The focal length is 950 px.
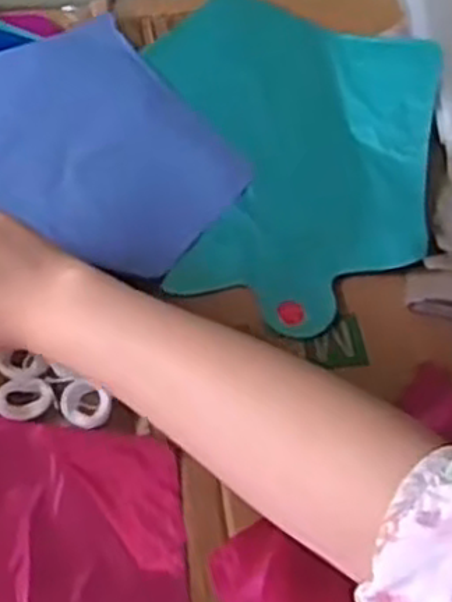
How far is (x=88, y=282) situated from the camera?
1.486ft

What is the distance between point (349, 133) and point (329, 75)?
4.9 cm

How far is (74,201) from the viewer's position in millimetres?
572

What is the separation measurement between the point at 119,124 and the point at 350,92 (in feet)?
0.52

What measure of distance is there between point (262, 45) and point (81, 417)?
306 millimetres

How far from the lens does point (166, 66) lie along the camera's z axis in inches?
25.17

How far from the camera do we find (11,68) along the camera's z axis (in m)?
0.62

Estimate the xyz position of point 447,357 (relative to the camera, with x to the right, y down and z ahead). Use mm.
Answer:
(124, 32, 553)

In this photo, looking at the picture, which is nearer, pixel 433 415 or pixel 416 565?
pixel 416 565

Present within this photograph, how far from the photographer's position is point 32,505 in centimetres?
48.4

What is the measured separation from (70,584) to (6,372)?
118 mm

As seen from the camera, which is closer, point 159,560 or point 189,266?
point 159,560

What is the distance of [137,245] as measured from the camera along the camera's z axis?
1.833ft

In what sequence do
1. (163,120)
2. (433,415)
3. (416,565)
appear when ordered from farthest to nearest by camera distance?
(163,120), (433,415), (416,565)

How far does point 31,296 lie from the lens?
451mm

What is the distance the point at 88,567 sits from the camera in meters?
0.47

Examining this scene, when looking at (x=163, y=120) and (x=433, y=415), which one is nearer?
(x=433, y=415)

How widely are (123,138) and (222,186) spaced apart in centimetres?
7.0

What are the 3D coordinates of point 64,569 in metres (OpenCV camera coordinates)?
(-0.080, 0.133, 0.474)

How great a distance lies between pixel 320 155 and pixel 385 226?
0.07m

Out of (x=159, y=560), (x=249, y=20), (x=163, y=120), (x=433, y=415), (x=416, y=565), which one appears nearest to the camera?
(x=416, y=565)

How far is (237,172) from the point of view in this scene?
23.74 inches

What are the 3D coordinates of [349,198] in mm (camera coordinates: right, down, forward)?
(76, -64, 599)
